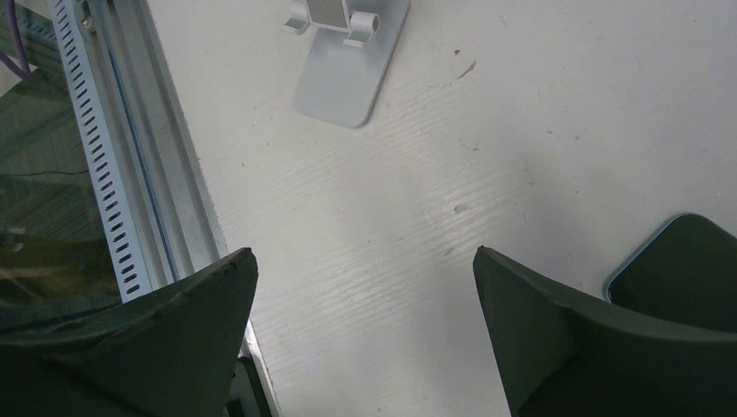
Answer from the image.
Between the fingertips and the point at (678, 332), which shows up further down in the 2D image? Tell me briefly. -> The point at (678, 332) is further down in the 2D image.
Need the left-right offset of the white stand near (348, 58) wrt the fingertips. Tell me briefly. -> My estimate is 1.5 centimeters left.
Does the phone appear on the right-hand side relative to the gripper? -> Yep
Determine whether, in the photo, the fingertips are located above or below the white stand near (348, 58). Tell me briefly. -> The fingertips appear below the white stand near (348, 58) in the photo.
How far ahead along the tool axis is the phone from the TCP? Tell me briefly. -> It's 2.5 centimeters.
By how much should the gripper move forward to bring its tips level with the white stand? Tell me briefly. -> Roughly 20.1 centimeters ahead of the tips.
